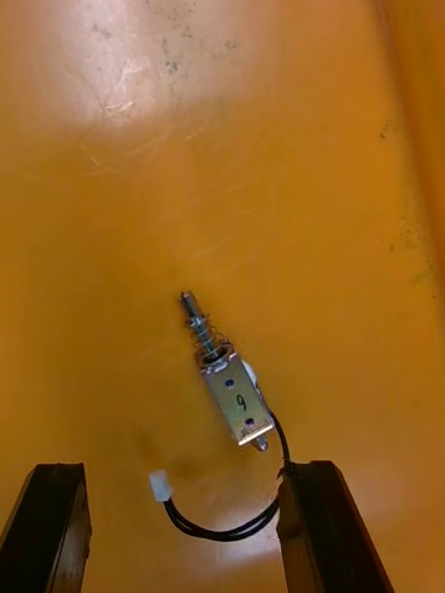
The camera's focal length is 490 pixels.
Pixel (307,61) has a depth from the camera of 0.148 m.
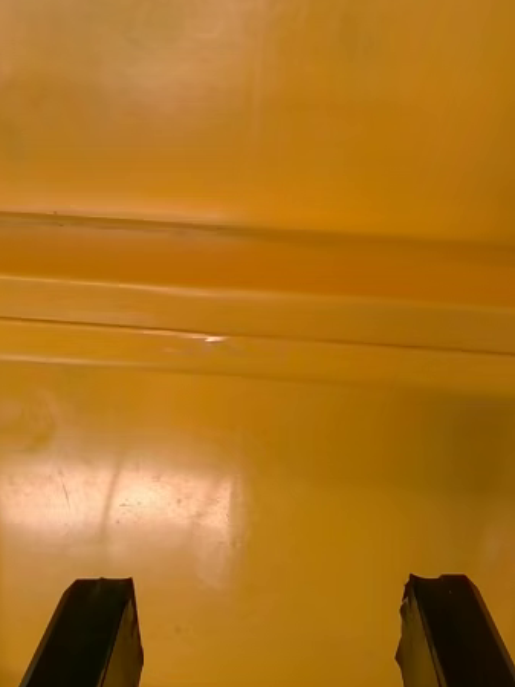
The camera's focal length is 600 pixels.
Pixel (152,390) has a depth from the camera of 0.274 m.
